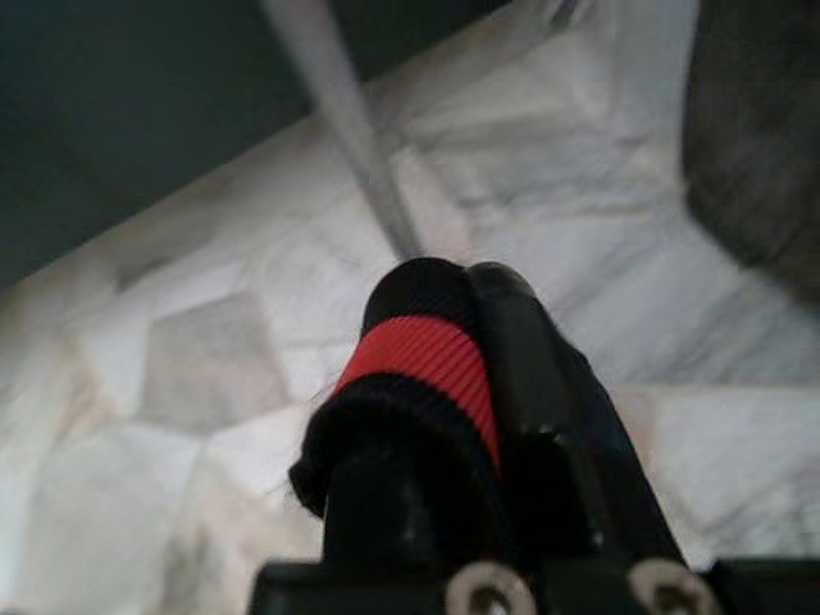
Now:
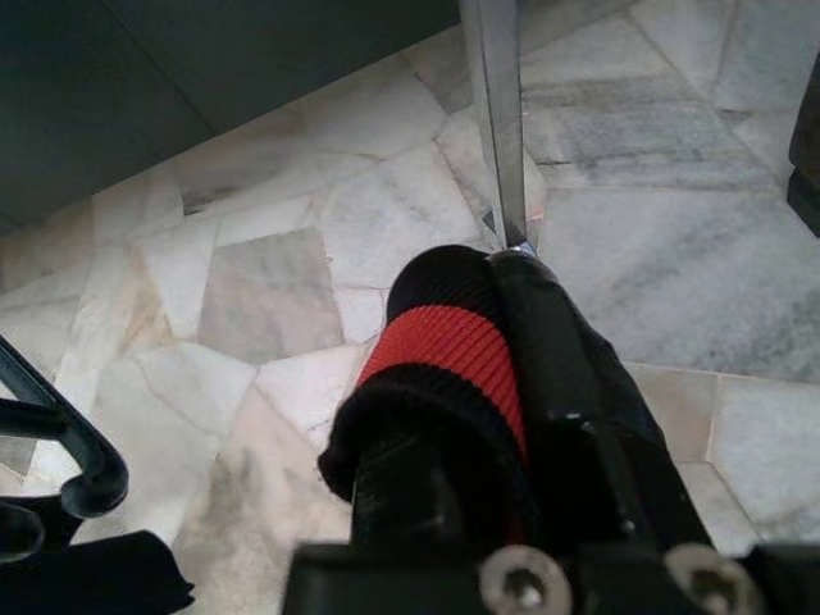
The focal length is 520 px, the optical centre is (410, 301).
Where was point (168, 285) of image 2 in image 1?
[105, 365]
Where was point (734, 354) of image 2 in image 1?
[662, 365]
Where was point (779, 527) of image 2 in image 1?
[722, 531]
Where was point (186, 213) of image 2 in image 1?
[118, 290]
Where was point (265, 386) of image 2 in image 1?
[215, 457]
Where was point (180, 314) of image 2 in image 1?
[120, 394]
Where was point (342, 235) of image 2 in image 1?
[279, 294]
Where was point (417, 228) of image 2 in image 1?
[351, 279]
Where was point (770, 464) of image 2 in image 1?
[707, 468]
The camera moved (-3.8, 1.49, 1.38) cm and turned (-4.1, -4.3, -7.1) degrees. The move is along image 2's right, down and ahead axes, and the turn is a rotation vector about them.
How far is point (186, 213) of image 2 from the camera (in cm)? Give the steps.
Same point in image 1: (118, 290)
Lens distortion: small
Without the rotation = (118, 290) rotated by (4.1, 4.3, 7.1) degrees = (171, 221)
Disparity in x = 171 - 186 = -15 px
Pixels from centre = 171 - 410 = -239 px
Depth = (focal length × move right - pixels from centre × move ahead) / disparity = (520 × (-3.8) - (-239) × 1.38) / (-15) = (-1976 - (-329.82)) / (-15) = -1646.18 / (-15) = 109.7 cm
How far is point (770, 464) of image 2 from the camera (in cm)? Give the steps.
Same point in image 1: (707, 468)
Lens distortion: small
Without the rotation = (707, 468) rotated by (4.1, 4.3, 7.1) degrees = (732, 473)
Disparity in x = 732 - 770 = -38 px
Pixels from centre = 732 - 410 = 322 px
Depth = (focal length × move right - pixels from centre × move ahead) / disparity = (520 × (-3.8) - 322 × 1.38) / (-38) = (-1976 - 444.36) / (-38) = -2420.36 / (-38) = 63.7 cm
